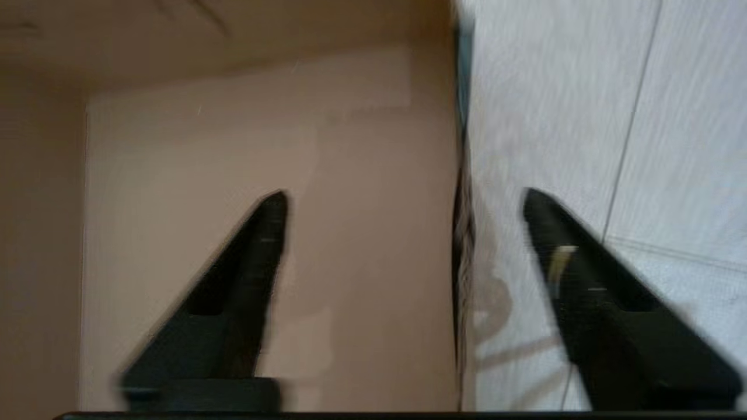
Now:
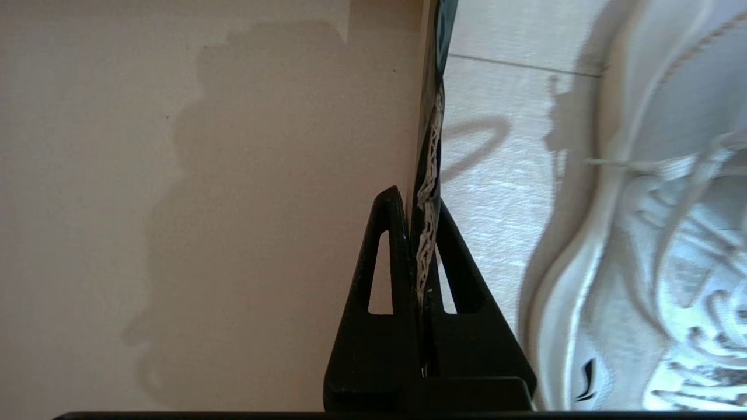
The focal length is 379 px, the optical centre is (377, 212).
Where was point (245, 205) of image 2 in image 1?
[477, 391]
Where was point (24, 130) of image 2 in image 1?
[278, 283]
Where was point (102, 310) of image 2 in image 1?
out of view
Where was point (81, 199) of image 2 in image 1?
[312, 354]
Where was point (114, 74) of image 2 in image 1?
[368, 244]
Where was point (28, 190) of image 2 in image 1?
[268, 337]
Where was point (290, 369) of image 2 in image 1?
out of view
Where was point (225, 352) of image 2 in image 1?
out of view
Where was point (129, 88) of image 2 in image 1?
[379, 259]
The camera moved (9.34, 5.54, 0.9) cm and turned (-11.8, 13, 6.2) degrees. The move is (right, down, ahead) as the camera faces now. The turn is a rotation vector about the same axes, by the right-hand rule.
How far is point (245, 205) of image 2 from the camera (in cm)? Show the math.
In image 1: (477, 391)
Lens distortion: small
Without the rotation = (477, 391) rotated by (11.8, -13, -6.2) degrees = (398, 292)
Shift in x = 398 − 245 = 153 px
Pixels from centre = 398 − 377 = 21 px
Depth = (focal length × move right − pixels from centre × move ahead) / shift = (379 × 9.34 − 21 × 0.9) / 153 = (3539.86 − 18.9) / 153 = 3520.96 / 153 = 23.0 cm
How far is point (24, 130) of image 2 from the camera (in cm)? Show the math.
In image 1: (278, 283)
Lens distortion: small
Without the rotation = (278, 283) rotated by (11.8, -13, -6.2) degrees = (187, 222)
Shift in x = 187 − 24 = 163 px
Pixels from centre = 187 − 377 = -190 px
Depth = (focal length × move right − pixels from centre × move ahead) / shift = (379 × 9.34 − (-190) × 0.9) / 163 = (3539.86 − (-171)) / 163 = 3710.86 / 163 = 22.8 cm
